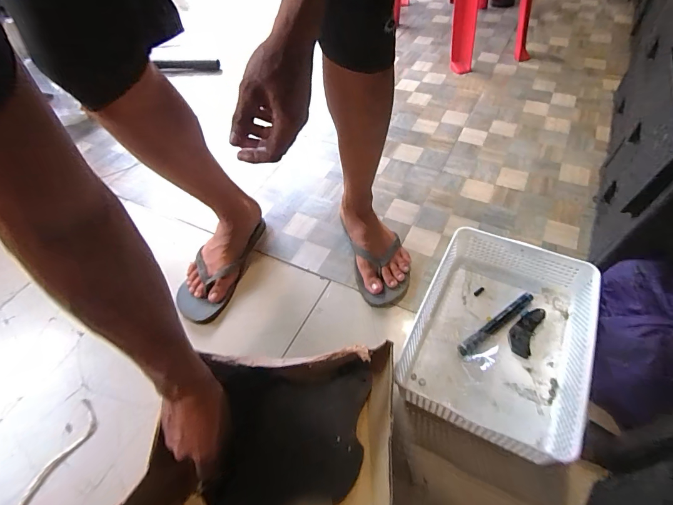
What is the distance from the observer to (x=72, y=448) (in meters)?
0.599

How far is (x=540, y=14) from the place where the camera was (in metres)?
1.444

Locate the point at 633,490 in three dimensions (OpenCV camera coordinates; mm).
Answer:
(383, 306, 437)

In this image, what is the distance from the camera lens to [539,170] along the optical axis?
841mm

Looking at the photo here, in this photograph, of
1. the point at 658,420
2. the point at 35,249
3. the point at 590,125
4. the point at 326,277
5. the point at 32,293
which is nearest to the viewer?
the point at 35,249

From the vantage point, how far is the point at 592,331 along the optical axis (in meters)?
0.513

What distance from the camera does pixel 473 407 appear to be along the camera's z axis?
1.755 feet

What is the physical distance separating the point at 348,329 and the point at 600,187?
0.658 metres

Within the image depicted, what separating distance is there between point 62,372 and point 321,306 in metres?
0.482

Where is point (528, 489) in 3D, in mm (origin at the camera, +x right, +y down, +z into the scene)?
(261, 321, 469)

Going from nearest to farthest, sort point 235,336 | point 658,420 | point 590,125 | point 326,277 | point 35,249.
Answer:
1. point 35,249
2. point 658,420
3. point 235,336
4. point 326,277
5. point 590,125

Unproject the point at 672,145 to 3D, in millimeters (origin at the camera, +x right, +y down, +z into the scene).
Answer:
(450, -143, 441)

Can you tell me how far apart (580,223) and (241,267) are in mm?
735

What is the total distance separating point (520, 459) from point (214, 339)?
52.6 centimetres

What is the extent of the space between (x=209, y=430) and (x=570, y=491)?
1.551 feet

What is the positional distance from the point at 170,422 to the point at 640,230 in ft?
2.309

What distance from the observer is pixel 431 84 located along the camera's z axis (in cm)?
115.0

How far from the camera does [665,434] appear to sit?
403mm

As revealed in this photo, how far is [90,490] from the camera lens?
55.5cm

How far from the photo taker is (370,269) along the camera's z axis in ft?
2.254

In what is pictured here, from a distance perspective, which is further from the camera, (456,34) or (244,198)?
(456,34)

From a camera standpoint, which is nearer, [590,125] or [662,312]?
[662,312]
